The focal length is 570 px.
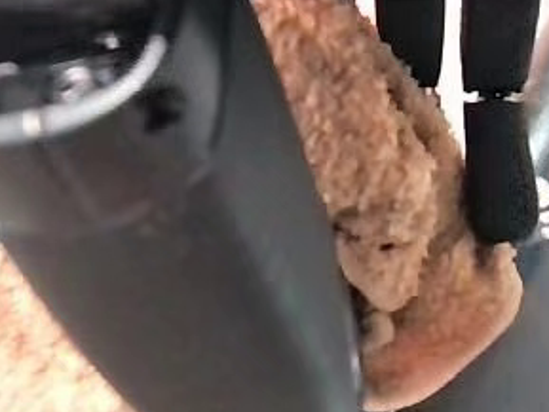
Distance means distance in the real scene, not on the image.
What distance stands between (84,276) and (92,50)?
2.6cm

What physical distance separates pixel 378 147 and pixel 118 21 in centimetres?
4.9

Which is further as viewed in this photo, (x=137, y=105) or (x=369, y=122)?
(x=369, y=122)

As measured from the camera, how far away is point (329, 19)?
8.9 centimetres

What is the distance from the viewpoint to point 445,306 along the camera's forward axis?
0.348 feet

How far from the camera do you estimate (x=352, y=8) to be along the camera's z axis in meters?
0.089

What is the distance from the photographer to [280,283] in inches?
3.01

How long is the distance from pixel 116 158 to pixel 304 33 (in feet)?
0.144

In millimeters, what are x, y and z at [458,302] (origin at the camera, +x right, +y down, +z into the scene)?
(34, 18, 106)

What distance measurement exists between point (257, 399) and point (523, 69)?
3.46 inches

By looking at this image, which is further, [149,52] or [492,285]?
[492,285]

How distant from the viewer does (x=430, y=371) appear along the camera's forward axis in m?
0.110

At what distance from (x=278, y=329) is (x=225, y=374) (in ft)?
0.041

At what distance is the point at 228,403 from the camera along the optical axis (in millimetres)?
93

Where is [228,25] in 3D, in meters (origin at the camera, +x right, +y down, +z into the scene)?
(-0.005, -0.020, 0.062)

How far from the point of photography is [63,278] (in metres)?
0.070

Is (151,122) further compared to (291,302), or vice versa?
(291,302)

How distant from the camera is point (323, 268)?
3.35 inches

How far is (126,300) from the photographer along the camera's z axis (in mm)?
73

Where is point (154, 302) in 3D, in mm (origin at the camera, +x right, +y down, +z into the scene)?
(-14, 11, 74)
